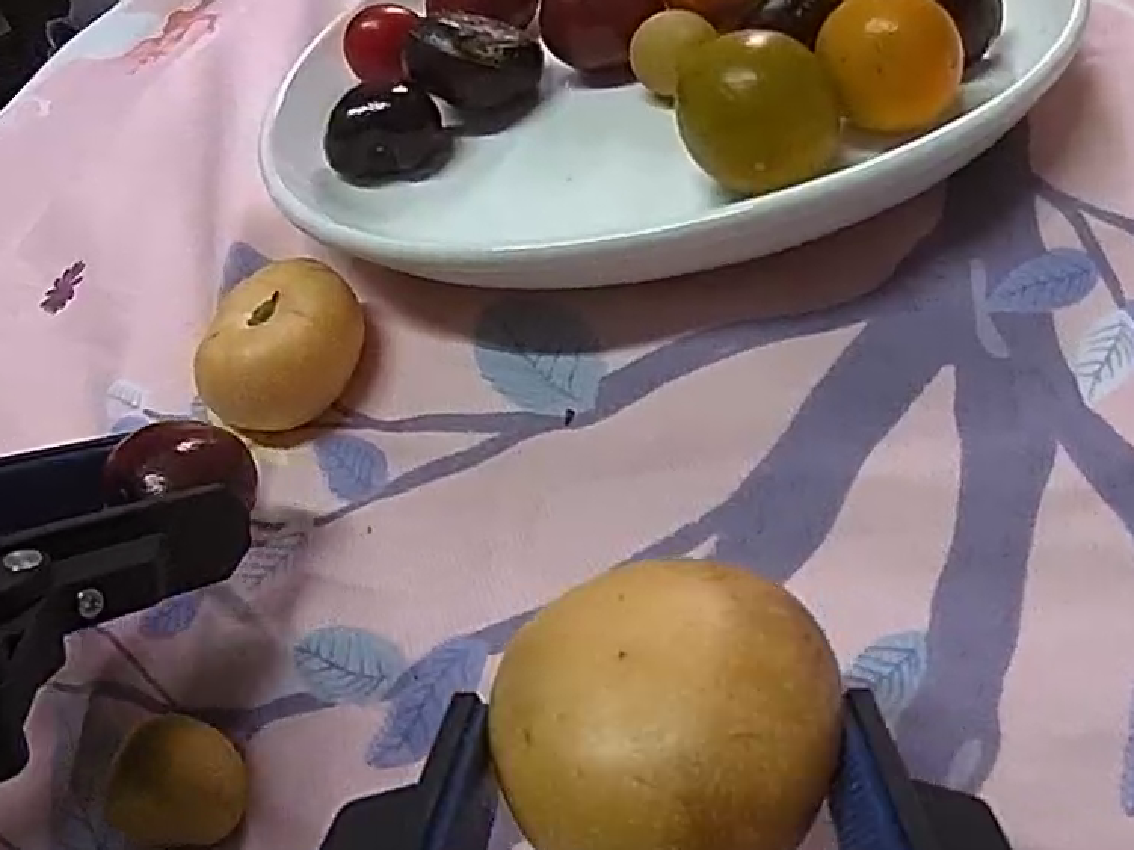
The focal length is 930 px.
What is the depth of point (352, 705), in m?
0.166
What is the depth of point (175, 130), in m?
0.361
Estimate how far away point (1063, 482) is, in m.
0.159
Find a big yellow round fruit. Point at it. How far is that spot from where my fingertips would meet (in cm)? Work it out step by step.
Where the fingertips would meet: pixel (676, 738), depth: about 12.9 cm
Big yellow round fruit: pixel (668, 728), depth: about 10.0 cm
Forward = object depth - fingertip depth = 10.0 - 12.9 = -2.9 cm
Right of the fingertips: about -0.1 cm
Down from the fingertips: about -1.0 cm
Straight-line distance = sqrt(forward^2 + right^2 + down^2) = sqrt((-2.9)^2 + (-0.1)^2 + (-1.0)^2) = 3.1 cm
